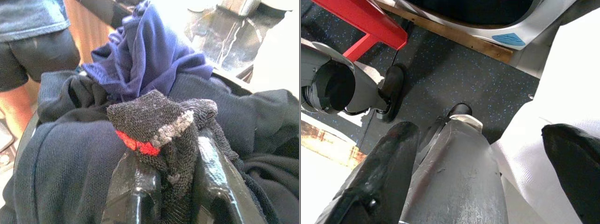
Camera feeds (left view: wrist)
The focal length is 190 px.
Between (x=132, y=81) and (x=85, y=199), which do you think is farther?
(x=132, y=81)

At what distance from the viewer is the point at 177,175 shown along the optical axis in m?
0.07

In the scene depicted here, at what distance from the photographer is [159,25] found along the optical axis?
0.16m

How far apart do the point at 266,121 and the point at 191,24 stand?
0.48m

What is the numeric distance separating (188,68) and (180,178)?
5.29 inches

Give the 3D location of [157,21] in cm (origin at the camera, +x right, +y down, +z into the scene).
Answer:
(0.5, -7.3, 15.5)

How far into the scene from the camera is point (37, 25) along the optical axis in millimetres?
450

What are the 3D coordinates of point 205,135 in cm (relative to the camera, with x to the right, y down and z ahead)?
(2.2, 1.0, 7.7)

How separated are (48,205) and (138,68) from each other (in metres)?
0.11

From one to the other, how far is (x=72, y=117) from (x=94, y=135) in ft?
0.19

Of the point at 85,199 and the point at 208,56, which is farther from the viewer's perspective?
the point at 208,56

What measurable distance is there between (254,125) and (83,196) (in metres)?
0.14

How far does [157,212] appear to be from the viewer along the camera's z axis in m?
0.06

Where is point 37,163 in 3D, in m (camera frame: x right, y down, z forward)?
(-0.067, 0.030, 0.111)

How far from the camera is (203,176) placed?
2.41 inches

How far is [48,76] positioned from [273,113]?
0.751 feet

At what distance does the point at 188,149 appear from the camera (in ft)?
0.22

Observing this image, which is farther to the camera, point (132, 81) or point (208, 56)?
point (208, 56)

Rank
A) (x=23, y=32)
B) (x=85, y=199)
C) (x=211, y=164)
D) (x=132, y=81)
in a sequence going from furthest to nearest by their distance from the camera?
(x=23, y=32), (x=132, y=81), (x=85, y=199), (x=211, y=164)

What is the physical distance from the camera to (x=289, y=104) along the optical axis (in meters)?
0.18

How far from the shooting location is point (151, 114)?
6.9cm

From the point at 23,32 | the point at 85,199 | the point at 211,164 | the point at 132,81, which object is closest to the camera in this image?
the point at 211,164

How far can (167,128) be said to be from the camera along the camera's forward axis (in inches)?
2.56
